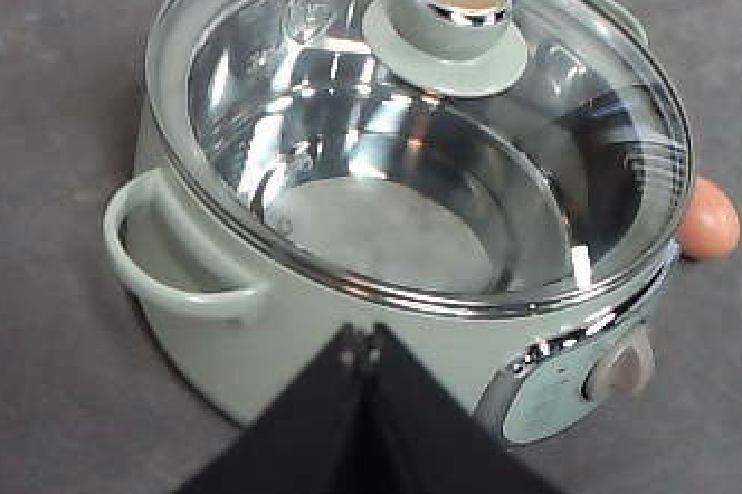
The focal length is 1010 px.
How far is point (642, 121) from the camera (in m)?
0.468
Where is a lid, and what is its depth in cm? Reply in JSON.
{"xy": [407, 117], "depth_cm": 53.1}
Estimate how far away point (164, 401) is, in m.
0.460
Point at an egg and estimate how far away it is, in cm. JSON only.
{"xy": [707, 235], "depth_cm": 56.3}
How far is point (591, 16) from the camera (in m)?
0.502
